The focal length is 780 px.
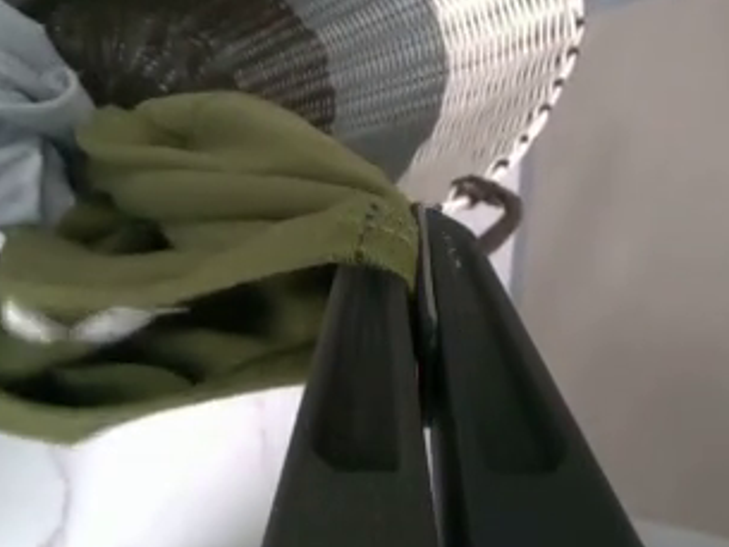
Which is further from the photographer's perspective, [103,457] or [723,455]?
[723,455]

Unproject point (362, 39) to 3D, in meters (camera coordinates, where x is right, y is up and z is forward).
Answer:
(-0.003, 0.248, 0.814)

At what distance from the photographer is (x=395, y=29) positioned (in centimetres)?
78.6

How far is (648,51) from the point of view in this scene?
1149 millimetres

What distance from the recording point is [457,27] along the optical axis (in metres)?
0.747

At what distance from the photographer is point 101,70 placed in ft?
2.740

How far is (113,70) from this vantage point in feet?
2.765

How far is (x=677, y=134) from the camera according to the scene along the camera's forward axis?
1085mm

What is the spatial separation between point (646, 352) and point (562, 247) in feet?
0.686

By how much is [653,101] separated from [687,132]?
7.6 cm

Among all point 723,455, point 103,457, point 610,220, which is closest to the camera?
point 103,457

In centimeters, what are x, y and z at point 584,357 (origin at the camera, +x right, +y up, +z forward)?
(31.0, -11.8, 110.8)

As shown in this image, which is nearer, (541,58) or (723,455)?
(541,58)

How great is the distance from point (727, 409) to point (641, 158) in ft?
1.212

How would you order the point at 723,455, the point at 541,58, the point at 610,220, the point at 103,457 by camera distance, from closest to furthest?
the point at 541,58 → the point at 103,457 → the point at 723,455 → the point at 610,220

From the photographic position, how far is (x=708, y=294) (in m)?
1.004

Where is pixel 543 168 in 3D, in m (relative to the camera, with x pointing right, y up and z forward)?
(0.282, 0.167, 1.231)

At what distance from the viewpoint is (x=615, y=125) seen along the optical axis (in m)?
1.159

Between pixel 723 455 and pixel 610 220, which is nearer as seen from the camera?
pixel 723 455

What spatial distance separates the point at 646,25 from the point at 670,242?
346mm

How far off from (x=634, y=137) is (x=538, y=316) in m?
0.297

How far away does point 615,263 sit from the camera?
43.58 inches

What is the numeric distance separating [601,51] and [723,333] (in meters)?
0.484
